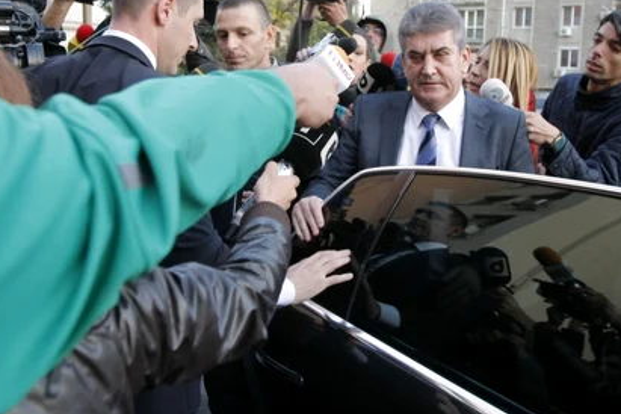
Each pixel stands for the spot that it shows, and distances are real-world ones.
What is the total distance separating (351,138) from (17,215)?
226 centimetres

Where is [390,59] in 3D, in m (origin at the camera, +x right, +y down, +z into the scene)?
(0.61, -1.12, 4.61)

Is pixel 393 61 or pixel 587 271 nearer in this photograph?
pixel 587 271

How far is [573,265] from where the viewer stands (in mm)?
1518

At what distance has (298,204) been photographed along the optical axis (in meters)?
2.22

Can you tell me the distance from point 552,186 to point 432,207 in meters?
0.38

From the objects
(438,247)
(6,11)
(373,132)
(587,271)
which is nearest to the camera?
(587,271)

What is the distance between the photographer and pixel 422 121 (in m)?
2.64

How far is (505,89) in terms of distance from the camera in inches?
109

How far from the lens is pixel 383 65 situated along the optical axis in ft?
11.6

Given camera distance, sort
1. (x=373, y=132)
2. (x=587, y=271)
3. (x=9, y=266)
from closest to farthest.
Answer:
(x=9, y=266), (x=587, y=271), (x=373, y=132)

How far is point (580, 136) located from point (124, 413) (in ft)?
9.40

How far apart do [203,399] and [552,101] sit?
2.77 metres

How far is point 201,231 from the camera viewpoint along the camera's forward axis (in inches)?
74.1

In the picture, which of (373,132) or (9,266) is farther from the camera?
(373,132)

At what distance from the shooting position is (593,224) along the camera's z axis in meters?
1.48

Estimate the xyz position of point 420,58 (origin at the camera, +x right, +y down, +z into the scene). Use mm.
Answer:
(470, -634, 2569)

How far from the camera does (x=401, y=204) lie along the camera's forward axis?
192cm

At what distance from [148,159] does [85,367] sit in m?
0.35

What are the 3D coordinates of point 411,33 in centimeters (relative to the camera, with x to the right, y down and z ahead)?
(44, -75, 259)

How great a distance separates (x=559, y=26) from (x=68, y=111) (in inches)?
1600

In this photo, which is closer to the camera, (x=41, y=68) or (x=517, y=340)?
(x=517, y=340)

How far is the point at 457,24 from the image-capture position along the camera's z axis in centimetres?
257
